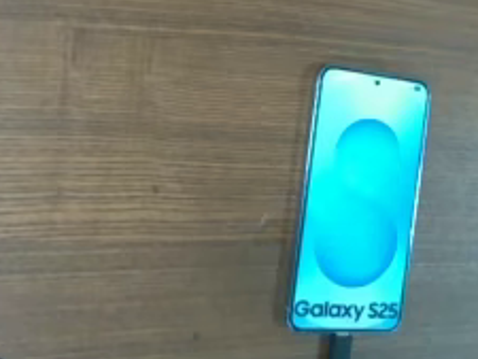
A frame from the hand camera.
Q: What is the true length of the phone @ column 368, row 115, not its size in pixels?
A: approximately 5.7 inches
